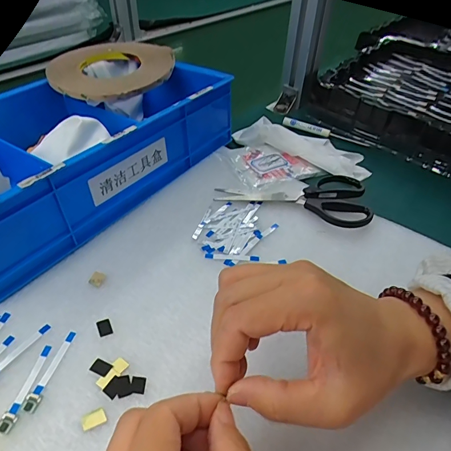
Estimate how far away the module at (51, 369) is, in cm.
26.6
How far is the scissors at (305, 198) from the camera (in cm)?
41.0
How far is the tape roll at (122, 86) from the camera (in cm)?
47.1
